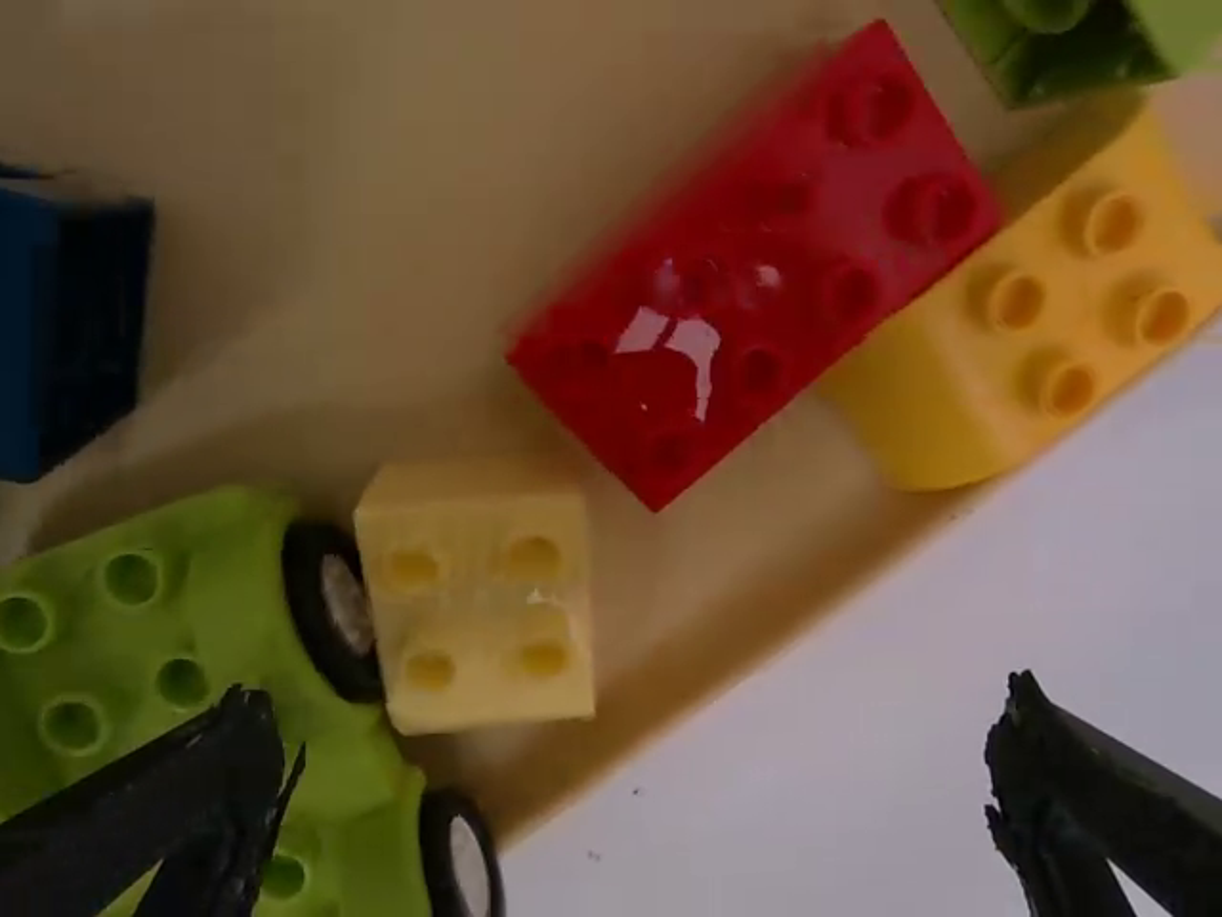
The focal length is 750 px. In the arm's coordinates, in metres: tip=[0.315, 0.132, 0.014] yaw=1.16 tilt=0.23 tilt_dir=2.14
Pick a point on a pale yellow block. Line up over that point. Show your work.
Pale yellow block: pixel (478, 597)
Spot straight below the gripper: (600, 594)
Offset right in the picture ~ -0.020 m
Offset up in the picture ~ 0.010 m
Picture right, in the arm's axes = (cos(yaw), sin(yaw)) = (cos(1.16), sin(1.16)) = (0.399, 0.917)
Picture up, in the arm's axes = (-sin(yaw), cos(yaw)) = (-0.917, 0.399)
Move = offset right * picture right + offset up * picture up = -0.020 * (0.399, 0.917) + 0.010 * (-0.917, 0.399) = (-0.017, -0.014) m
New position = tip + move = (0.315, 0.132) + (-0.017, -0.014) = (0.298, 0.118) m
Length of the move = sqrt((-0.017)**2 + (-0.014)**2) = 0.022 m
Lined up already (within 0.02 m)? 0.022 >= 0.02, so no
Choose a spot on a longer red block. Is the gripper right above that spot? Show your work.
Longer red block: pixel (755, 268)
Spot straight below the gripper: (600, 594)
Offset right in the picture ~ 0.020 m
Offset up in the picture ~ 0.058 m
Picture right, in the arm's axes = (cos(yaw), sin(yaw)) = (cos(1.16), sin(1.16)) = (0.399, 0.917)
Picture up, in the arm's axes = (-sin(yaw), cos(yaw)) = (-0.917, 0.399)
Move = offset right * picture right + offset up * picture up = 0.020 * (0.399, 0.917) + 0.058 * (-0.917, 0.399) = (-0.045, 0.041) m
New position = tip + move = (0.315, 0.132) + (-0.045, 0.041) = (0.270, 0.173) m
Length of the move = sqrt((-0.045)**2 + 0.041**2) = 0.061 m
Lined up (within 0.02 m)? 0.061 >= 0.02, so no
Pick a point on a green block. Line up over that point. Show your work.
Green block: pixel (1068, 41)
Spot straight below the gripper: (600, 594)
Offset right in the picture ~ 0.066 m
Offset up in the picture ~ 0.087 m
Picture right, in the arm's axes = (cos(yaw), sin(yaw)) = (cos(1.16), sin(1.16)) = (0.399, 0.917)
Picture up, in the arm's axes = (-sin(yaw), cos(yaw)) = (-0.917, 0.399)
Move = offset right * picture right + offset up * picture up = 0.066 * (0.399, 0.917) + 0.087 * (-0.917, 0.399) = (-0.053, 0.095) m
New position = tip + move = (0.315, 0.132) + (-0.053, 0.095) = (0.262, 0.227) m
Length of the move = sqrt((-0.053)**2 + 0.095**2) = 0.109 m
Lined up already (within 0.02 m)? 0.109 >= 0.02, so no
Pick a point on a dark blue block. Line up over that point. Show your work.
Dark blue block: pixel (75, 316)
Spot straight below the gripper: (600, 594)
Offset right in the picture ~ -0.066 m
Offset up in the picture ~ 0.052 m
Picture right, in the arm's axes = (cos(yaw), sin(yaw)) = (cos(1.16), sin(1.16)) = (0.399, 0.917)
Picture up, in the arm's axes = (-sin(yaw), cos(yaw)) = (-0.917, 0.399)
Move = offset right * picture right + offset up * picture up = -0.066 * (0.399, 0.917) + 0.052 * (-0.917, 0.399) = (-0.074, -0.040) m
New position = tip + move = (0.315, 0.132) + (-0.074, -0.040) = (0.241, 0.092) m
Length of the move = sqrt((-0.074)**2 + (-0.040)**2) = 0.084 m
Lined up already (within 0.02 m)? 0.084 >= 0.02, so no
